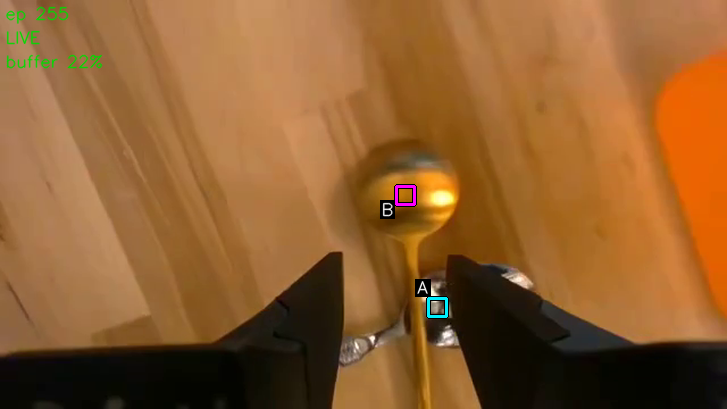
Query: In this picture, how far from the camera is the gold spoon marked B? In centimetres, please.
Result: approx. 14.2 centimeters
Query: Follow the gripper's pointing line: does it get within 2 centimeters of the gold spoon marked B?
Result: yep
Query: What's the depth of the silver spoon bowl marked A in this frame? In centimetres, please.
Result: approx. 15.4 centimeters
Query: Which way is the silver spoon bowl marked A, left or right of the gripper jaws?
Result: right
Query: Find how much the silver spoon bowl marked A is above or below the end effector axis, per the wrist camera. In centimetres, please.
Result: 3.8 centimeters down
